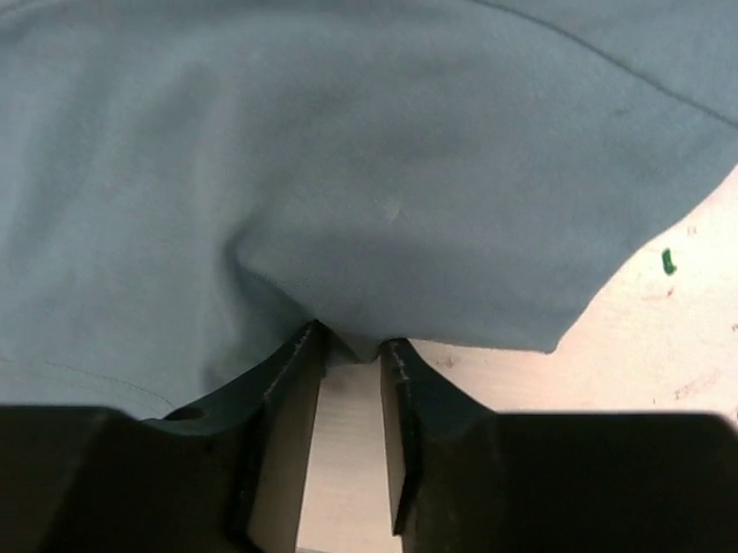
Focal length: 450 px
The surface at (136, 505) is it farther from camera than the surface at (472, 221)? True or false? -> false
The surface at (584, 134) is it farther from camera than the surface at (699, 320)? True or false? -> false
What is the distance between the camera and the surface at (639, 86) in m? No need to be exact. Reply in plain English. -> About 0.11 metres from the camera.
So how far away from us is the surface at (353, 55) in this picture in m? No need to be exact. Reply in plain English. -> Roughly 0.11 metres from the viewpoint.
Could you work out the distance between the surface at (584, 134) and the surface at (353, 55) in m? No need to be exact. Reply in plain English. -> Somewhere around 0.06 metres.
Depth estimate for the surface at (121, 82), please. Give it in m. No need to be exact. Reply in plain English. -> Maybe 0.12 metres.
